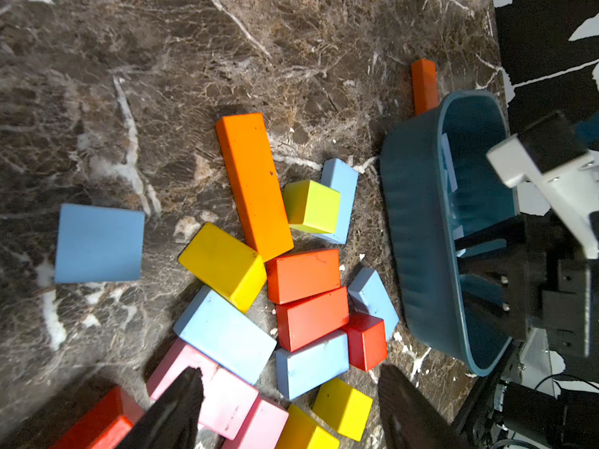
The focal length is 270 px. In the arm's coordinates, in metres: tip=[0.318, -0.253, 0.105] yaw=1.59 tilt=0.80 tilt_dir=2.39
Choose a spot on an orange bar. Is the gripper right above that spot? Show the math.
Orange bar: pixel (254, 187)
Going straight down, the gripper lands at: (213, 328)
Error right in the picture ~ 0.026 m
Error up in the picture ~ 0.079 m
Picture right, in the arm's axes = (cos(yaw), sin(yaw)) = (cos(1.59), sin(1.59)) = (-0.019, 1.000)
Picture up, in the arm's axes = (-sin(yaw), cos(yaw)) = (-1.000, -0.019)
Move = error right * picture right + error up * picture up = 0.026 * (-0.019, 1.000) + 0.079 * (-1.000, -0.019) = (-0.079, 0.024) m
Goal = tip + move = (0.318, -0.253) + (-0.079, 0.024) = (0.239, -0.229) m
Distance to move = sqrt((-0.079)**2 + 0.024**2) = 0.083 m
Lined up (within 0.02 m)? 0.083 >= 0.02, so no
